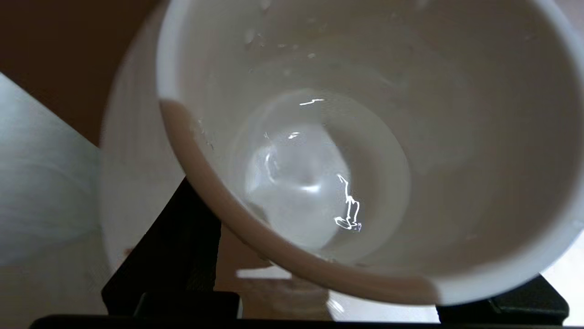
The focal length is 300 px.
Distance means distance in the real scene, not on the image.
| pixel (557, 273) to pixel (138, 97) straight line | 36.5 cm |
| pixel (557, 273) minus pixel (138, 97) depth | -4.9 cm |
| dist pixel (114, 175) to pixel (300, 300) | 17.1 cm |
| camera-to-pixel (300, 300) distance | 20.4 cm |
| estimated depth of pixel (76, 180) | 23.1 cm |
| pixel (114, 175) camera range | 23.3 cm |
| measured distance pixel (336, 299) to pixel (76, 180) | 21.6 cm |
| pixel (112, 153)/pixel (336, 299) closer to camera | pixel (336, 299) |
